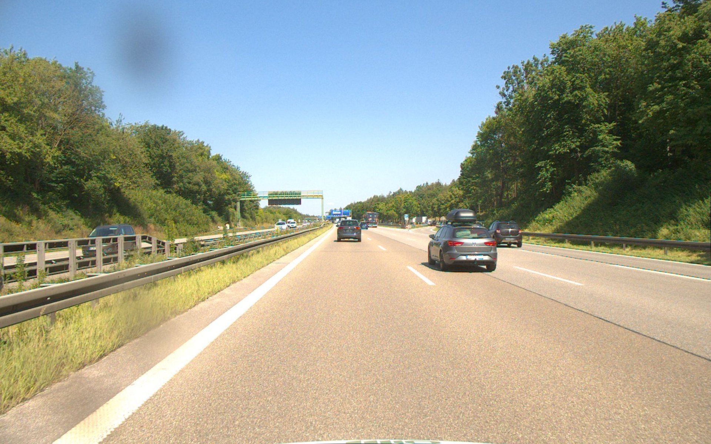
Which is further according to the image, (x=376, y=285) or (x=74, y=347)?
(x=376, y=285)

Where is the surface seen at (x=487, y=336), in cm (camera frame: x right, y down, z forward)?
(167, 149, 794)

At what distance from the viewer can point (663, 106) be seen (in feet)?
119

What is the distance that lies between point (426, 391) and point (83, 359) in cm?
346

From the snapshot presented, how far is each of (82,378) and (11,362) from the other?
64cm

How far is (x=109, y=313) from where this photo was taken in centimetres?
767

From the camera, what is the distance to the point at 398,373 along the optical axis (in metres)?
5.96

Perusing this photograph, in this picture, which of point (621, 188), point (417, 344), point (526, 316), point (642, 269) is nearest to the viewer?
point (417, 344)

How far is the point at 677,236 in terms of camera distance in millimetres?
30768

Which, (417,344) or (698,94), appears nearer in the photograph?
(417,344)

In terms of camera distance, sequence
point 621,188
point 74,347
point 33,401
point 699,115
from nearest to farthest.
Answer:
1. point 33,401
2. point 74,347
3. point 699,115
4. point 621,188

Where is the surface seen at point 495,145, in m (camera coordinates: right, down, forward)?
(17.42, -8.98, 77.47)

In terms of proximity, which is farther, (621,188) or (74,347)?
(621,188)

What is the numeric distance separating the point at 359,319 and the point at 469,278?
747 centimetres

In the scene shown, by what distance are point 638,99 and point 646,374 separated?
35.6 metres

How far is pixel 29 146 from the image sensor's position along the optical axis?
48.0 m

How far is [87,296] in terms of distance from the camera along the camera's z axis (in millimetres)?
7666

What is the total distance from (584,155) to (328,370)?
2169 inches

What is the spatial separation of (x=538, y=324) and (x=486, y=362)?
265 centimetres

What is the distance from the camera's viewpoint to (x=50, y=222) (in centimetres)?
5556

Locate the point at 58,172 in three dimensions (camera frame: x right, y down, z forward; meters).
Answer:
(-31.68, -4.63, 62.62)

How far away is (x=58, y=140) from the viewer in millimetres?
61281

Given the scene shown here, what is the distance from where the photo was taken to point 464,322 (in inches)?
356
